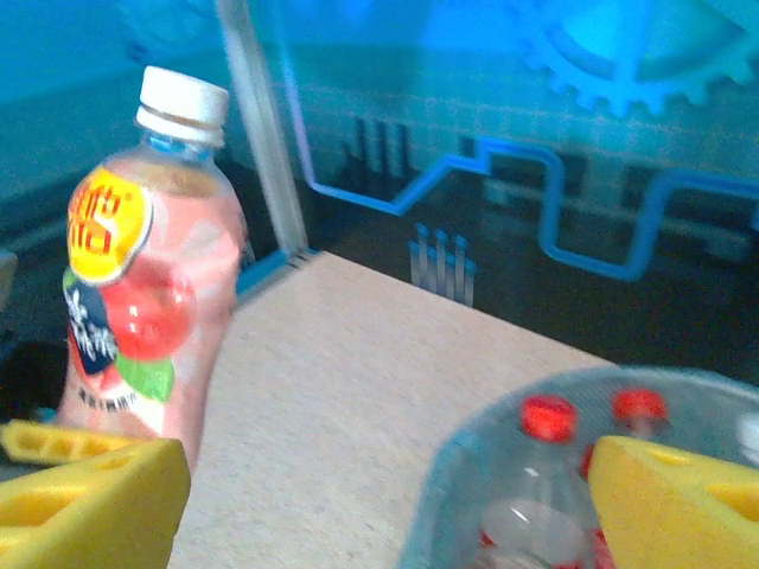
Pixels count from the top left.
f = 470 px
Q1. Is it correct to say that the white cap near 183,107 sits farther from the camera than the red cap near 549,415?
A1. no

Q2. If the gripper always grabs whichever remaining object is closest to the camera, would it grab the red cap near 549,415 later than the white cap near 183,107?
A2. yes

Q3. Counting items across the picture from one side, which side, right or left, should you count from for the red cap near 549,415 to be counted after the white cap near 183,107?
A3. left

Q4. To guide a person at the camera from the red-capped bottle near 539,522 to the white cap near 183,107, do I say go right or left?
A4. left

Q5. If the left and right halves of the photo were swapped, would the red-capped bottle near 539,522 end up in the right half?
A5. no

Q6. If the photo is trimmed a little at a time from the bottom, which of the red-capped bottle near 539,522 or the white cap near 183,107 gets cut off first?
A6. the red-capped bottle

